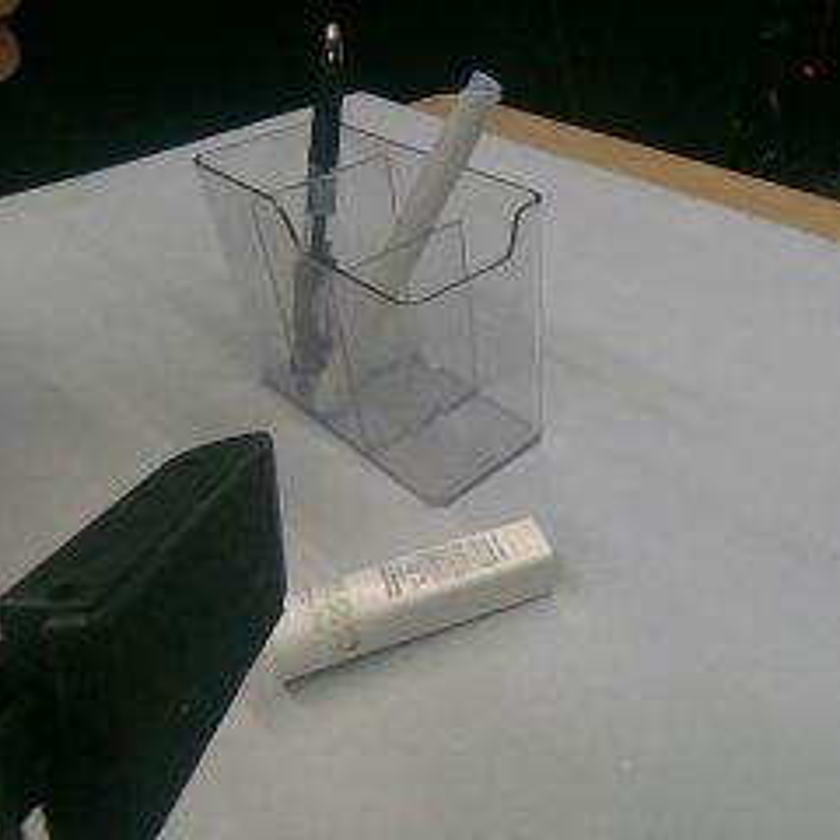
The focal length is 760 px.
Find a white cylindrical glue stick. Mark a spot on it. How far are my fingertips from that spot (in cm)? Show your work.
Where the fingertips would meet: at (574, 478), depth ~ 11.2 cm
White cylindrical glue stick: at (491, 568), depth ~ 23.0 cm
Forward = object depth - fingertip depth = 23.0 - 11.2 = 11.8 cm
Right of the fingertips ~ -1.6 cm
Down from the fingertips ~ 3.6 cm
Distance = sqrt(forward**2 + right**2 + down**2) = sqrt(11.8**2 + (-1.6)**2 + 3.6**2) = 12.4 cm
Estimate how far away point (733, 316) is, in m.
0.373
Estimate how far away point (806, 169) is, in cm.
203.8
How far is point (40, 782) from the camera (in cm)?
5.6
